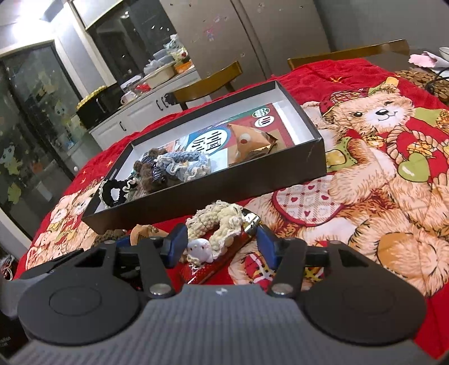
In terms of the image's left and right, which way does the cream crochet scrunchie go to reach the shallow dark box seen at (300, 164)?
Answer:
right
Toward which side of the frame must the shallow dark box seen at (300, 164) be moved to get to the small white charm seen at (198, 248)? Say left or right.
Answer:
left
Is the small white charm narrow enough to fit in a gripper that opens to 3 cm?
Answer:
yes
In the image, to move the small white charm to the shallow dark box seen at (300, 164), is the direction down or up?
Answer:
up
